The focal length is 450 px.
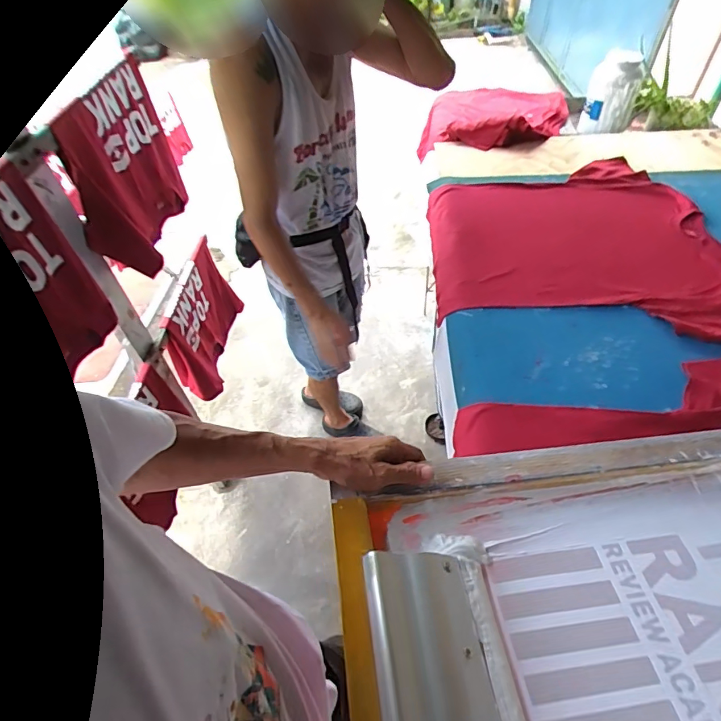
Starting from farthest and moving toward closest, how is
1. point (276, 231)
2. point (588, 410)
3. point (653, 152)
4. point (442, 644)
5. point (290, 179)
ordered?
point (653, 152) → point (276, 231) → point (290, 179) → point (588, 410) → point (442, 644)

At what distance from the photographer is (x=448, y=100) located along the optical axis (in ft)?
5.881

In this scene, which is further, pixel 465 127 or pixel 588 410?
pixel 465 127

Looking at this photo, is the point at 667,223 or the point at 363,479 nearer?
the point at 363,479

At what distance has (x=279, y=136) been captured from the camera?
0.874 meters

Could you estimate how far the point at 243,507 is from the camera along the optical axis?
1.612m

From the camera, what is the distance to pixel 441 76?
3.758 ft

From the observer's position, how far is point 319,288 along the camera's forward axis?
1135 mm

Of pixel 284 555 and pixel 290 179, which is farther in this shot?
pixel 284 555

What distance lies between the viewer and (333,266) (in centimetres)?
114.2

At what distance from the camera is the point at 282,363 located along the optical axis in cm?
202.4

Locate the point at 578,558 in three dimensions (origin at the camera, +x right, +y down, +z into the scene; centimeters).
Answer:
(24.9, 22.6, 51.4)

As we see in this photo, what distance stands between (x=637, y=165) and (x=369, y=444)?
130.8 cm

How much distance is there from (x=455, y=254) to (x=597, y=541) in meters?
0.709

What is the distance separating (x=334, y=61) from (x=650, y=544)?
924 millimetres

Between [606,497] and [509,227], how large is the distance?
748mm

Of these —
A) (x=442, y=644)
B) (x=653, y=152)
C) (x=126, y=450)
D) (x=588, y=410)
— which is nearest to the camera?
(x=126, y=450)

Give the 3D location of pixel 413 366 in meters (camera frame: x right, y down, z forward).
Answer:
(0.239, 0.027, 2.025)

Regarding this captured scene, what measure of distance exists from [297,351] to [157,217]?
20.12 inches

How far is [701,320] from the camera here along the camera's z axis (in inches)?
34.34

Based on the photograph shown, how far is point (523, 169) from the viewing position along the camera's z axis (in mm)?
1359

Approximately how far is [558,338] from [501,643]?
0.572 meters

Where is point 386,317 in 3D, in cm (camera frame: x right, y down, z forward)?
(12.7, -21.0, 220.6)
